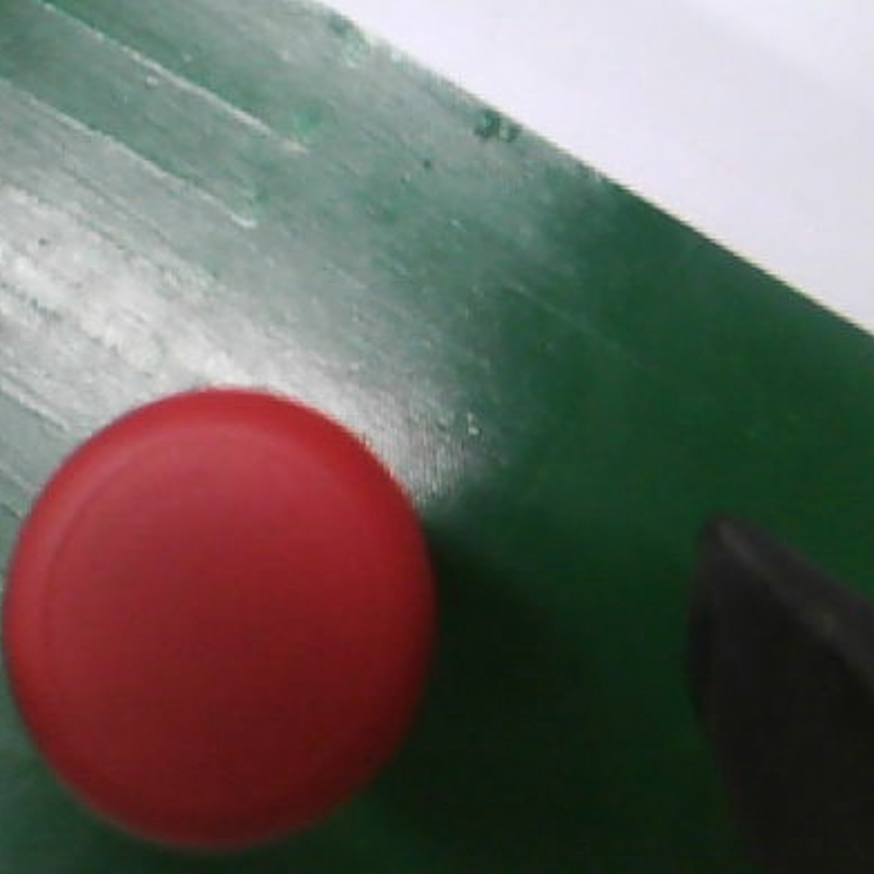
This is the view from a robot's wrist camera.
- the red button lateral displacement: 12 millimeters left
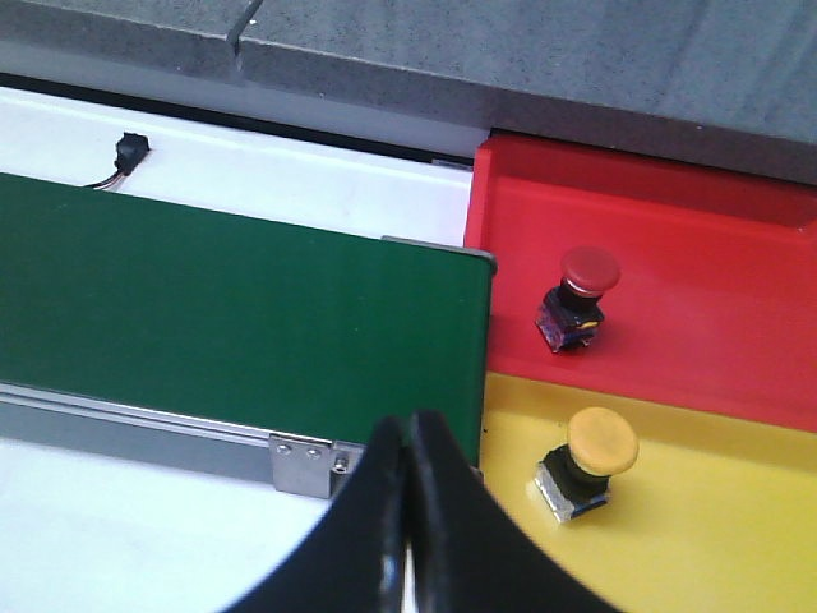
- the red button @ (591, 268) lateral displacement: 117 millimeters right
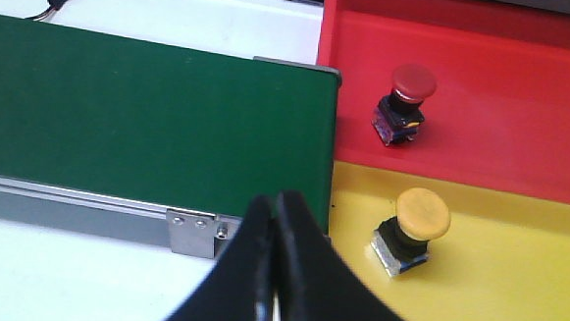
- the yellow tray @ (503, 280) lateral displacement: 179 millimeters right
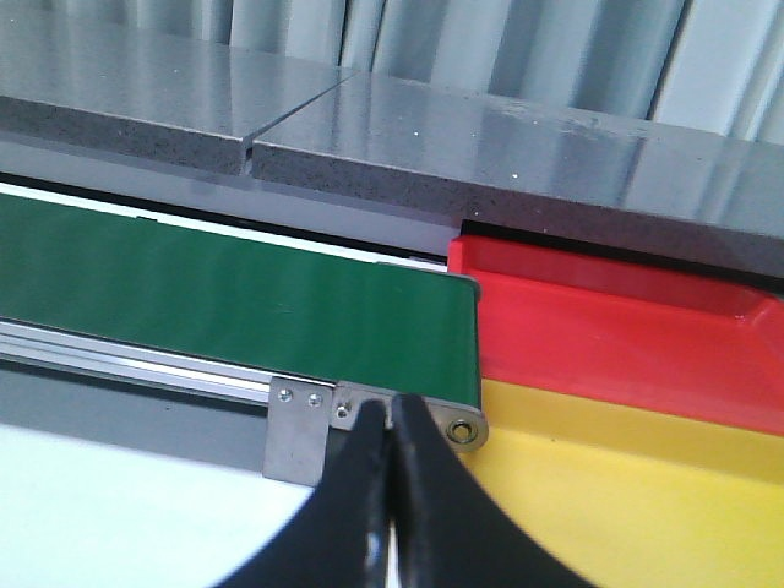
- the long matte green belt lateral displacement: 154 millimeters left
